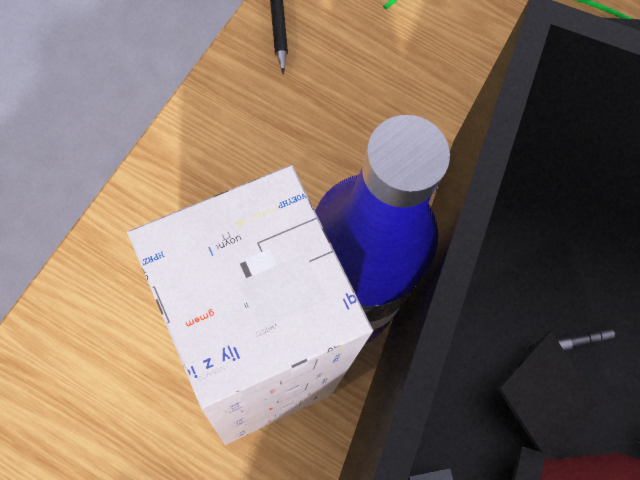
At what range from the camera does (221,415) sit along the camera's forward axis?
0.34 metres

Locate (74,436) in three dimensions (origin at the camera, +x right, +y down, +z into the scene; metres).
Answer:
(-0.144, 0.115, 0.482)

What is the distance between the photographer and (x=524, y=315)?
520 mm

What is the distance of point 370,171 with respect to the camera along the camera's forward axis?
299 millimetres

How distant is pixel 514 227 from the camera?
537mm

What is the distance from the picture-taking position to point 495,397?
50.3cm

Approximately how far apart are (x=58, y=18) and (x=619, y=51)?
4.421 ft

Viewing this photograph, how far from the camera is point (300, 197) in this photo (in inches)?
12.65

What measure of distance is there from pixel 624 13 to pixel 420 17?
0.15 metres

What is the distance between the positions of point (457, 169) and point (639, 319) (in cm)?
17.4

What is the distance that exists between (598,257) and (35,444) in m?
0.37

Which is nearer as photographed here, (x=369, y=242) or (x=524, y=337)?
(x=369, y=242)

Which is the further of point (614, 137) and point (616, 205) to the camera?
point (616, 205)

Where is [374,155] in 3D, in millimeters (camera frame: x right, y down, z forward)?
(20, -30, 297)

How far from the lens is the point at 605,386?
1.671 feet

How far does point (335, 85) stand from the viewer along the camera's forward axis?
0.56 m

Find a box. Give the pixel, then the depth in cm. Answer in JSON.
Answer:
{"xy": [253, 301], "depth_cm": 30.8}

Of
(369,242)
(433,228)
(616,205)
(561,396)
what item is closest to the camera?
(369,242)
